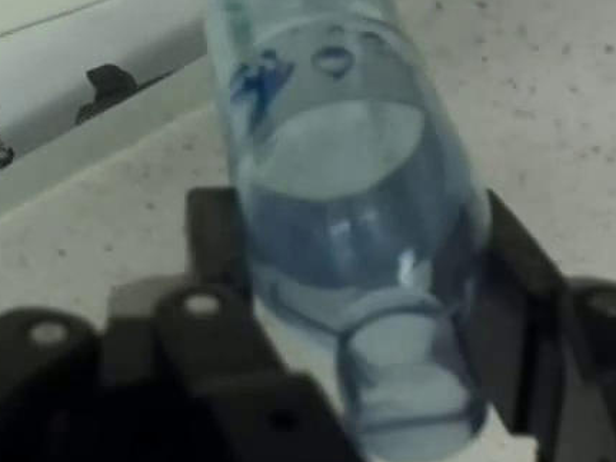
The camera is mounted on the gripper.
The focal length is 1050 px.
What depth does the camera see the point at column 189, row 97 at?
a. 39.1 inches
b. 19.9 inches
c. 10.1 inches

c. 10.1 inches

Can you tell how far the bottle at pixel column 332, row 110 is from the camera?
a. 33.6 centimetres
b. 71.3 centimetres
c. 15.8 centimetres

c. 15.8 centimetres

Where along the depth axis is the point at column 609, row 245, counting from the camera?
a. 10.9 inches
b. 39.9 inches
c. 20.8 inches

a. 10.9 inches

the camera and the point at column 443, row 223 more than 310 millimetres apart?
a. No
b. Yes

a. No

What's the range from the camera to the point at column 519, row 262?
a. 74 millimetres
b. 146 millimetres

b. 146 millimetres

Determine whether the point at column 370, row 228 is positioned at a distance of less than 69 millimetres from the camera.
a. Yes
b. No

b. No

